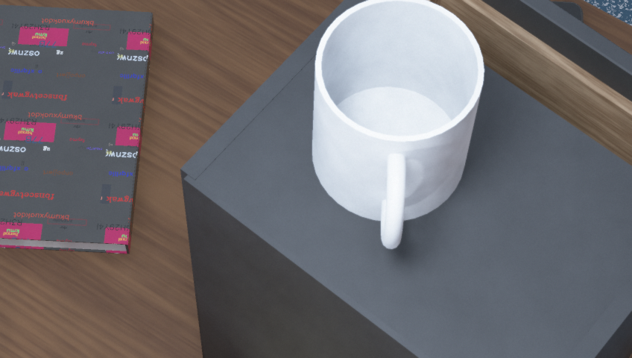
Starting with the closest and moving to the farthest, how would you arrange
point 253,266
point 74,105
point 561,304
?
point 561,304 → point 253,266 → point 74,105

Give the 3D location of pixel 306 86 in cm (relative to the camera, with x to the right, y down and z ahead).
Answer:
(-0.6, -5.5, 96.3)

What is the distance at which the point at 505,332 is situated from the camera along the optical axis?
0.895m

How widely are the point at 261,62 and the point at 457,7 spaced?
0.325m

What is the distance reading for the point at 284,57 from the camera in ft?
4.424

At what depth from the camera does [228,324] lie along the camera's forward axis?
108.8 centimetres

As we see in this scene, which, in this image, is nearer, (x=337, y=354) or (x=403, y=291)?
(x=403, y=291)

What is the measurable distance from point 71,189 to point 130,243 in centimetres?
6.3

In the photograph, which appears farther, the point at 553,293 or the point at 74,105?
the point at 74,105

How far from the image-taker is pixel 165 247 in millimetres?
1268

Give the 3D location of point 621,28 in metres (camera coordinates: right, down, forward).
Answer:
(0.257, -0.127, 1.368)

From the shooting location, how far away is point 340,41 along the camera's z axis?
0.889 m

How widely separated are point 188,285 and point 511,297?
1.335 ft

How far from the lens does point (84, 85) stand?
1.311 meters

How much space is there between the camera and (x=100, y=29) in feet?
4.381

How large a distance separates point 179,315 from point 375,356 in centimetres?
33.8

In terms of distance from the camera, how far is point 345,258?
91.3cm
